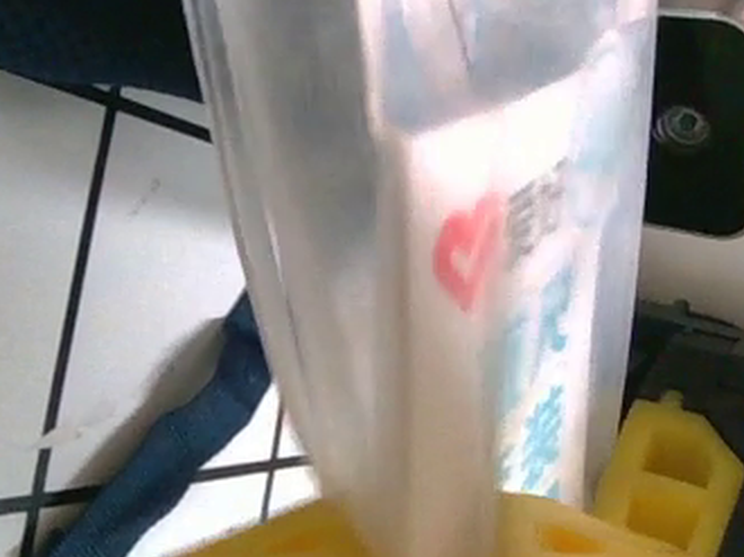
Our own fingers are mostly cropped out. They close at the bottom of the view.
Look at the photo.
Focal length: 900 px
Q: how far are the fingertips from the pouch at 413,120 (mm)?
45 millimeters.
